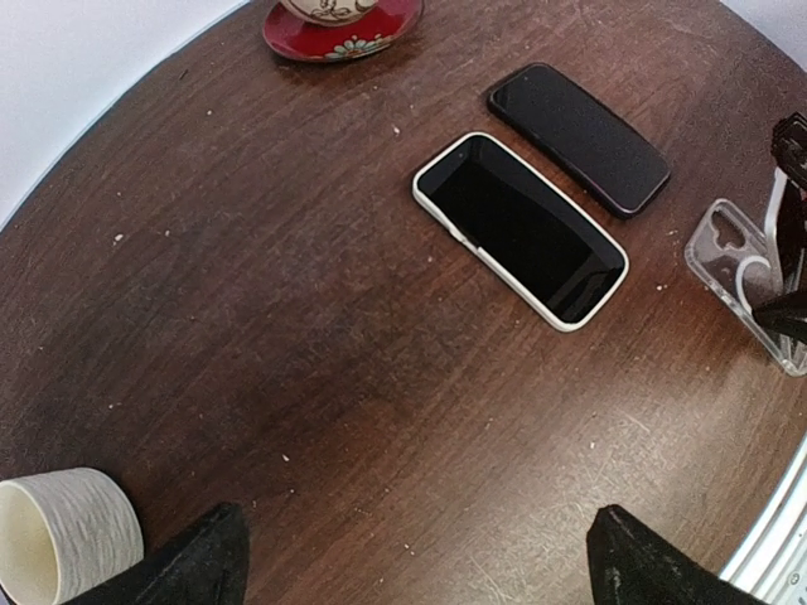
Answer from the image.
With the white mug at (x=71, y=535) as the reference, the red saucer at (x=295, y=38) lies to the right in the picture.
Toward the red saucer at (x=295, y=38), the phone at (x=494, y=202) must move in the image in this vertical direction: up.
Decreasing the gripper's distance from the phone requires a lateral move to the right.
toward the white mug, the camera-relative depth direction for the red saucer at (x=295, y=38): closer
